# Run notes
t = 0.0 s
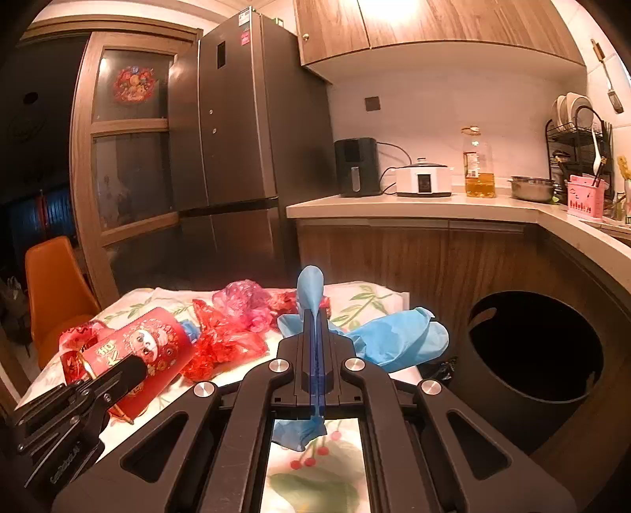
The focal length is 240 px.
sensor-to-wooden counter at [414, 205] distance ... 771 mm
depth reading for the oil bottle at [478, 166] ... 869 mm
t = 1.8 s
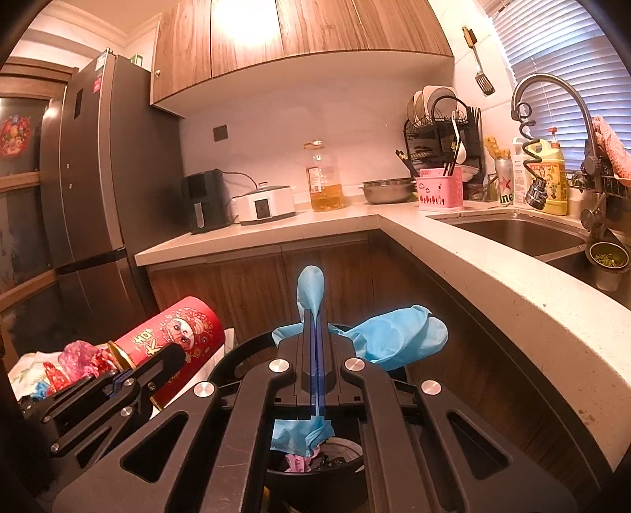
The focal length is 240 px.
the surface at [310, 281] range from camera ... 132 mm
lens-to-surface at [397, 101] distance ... 1148 mm
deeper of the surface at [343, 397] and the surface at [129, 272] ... the surface at [129, 272]
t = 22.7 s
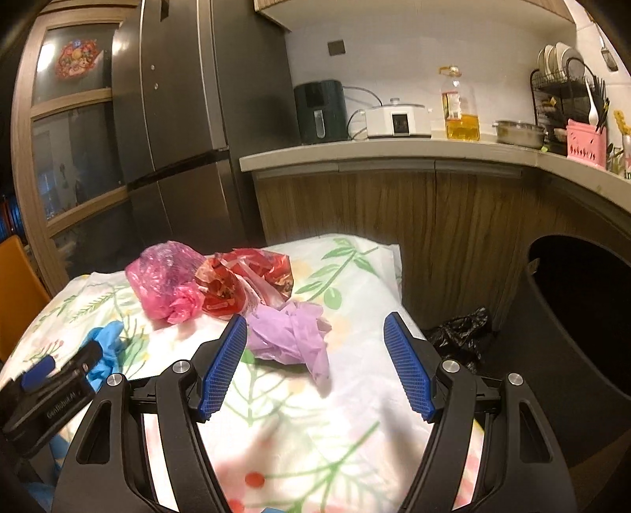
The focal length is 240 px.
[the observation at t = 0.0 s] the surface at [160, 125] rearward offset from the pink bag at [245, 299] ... 684 mm
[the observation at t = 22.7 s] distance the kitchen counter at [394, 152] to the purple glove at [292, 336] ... 623 mm
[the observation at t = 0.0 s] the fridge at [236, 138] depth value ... 881 mm
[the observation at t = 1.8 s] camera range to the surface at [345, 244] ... 818 mm
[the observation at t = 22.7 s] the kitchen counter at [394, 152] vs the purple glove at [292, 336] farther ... the kitchen counter
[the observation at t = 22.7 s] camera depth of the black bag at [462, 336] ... 683 mm
